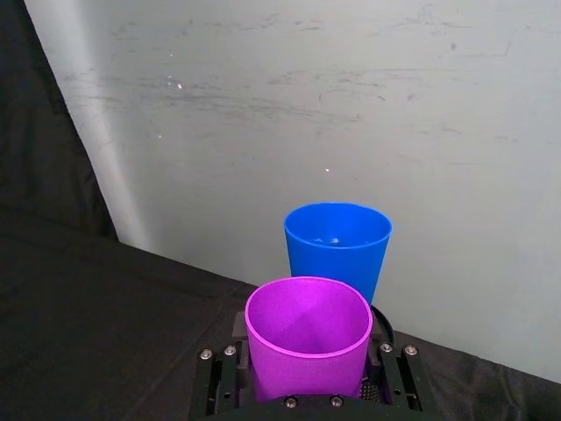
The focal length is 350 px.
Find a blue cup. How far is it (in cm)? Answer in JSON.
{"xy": [339, 256], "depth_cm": 18.2}
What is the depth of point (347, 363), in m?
0.113
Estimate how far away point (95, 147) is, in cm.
88.3
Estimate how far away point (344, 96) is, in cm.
56.8
